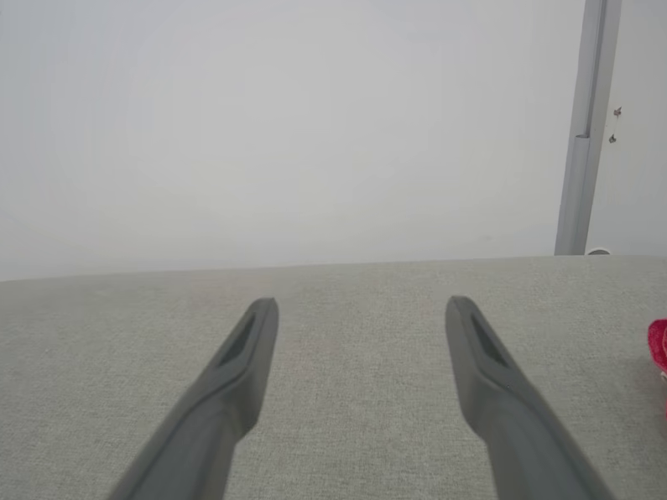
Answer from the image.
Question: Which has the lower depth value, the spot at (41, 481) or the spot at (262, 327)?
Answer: the spot at (262, 327)

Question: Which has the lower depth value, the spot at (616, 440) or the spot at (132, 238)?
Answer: the spot at (616, 440)

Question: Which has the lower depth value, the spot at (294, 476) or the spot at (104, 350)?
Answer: the spot at (294, 476)

